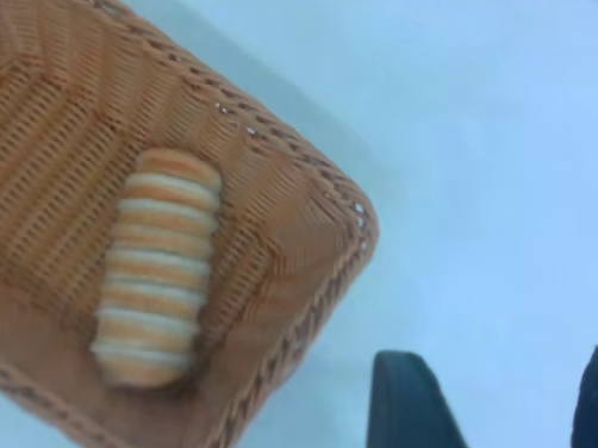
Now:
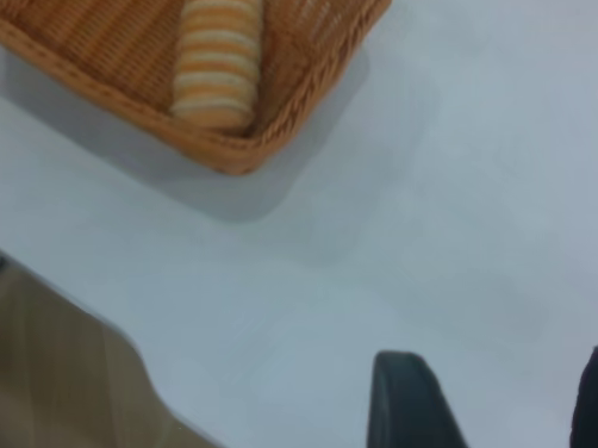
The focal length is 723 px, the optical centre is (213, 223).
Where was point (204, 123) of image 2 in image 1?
[130, 377]
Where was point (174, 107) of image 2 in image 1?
[95, 346]
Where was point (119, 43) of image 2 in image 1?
[43, 218]
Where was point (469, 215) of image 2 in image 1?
out of view
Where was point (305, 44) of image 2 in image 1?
[269, 237]
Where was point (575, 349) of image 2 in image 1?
out of view
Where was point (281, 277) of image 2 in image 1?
out of view
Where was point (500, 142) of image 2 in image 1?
[483, 374]
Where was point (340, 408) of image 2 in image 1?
out of view
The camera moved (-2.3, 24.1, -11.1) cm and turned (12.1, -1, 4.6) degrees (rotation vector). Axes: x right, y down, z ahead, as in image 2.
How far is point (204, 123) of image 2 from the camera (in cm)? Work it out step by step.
Match in image 1: (130, 377)
Lens distortion: small
With the camera's turn undone = (130, 377) rotated by (-12.1, 1, -4.6) degrees = (157, 552)
Shift in y = 552 - 123 = 429 px
Pixels from centre = 552 - 223 = 329 px
Depth = (focal length * move down - pixels from centre * move ahead) / shift = (723 * 24.1 - 329 * (-11.1)) / 429 = (17424.3 - (-3651.9)) / 429 = 21076.2 / 429 = 49.1 cm
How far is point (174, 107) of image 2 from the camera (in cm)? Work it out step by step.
Match in image 1: (95, 346)
Lens distortion: small
With the camera's turn undone = (95, 346) rotated by (-12.1, 1, -4.6) degrees = (118, 520)
Shift in y = 520 - 107 = 413 px
Pixels from centre = 520 - 223 = 297 px
Depth = (focal length * move down - pixels from centre * move ahead) / shift = (723 * 24.1 - 297 * (-11.1)) / 413 = (17424.3 - (-3296.7)) / 413 = 20721 / 413 = 50.2 cm
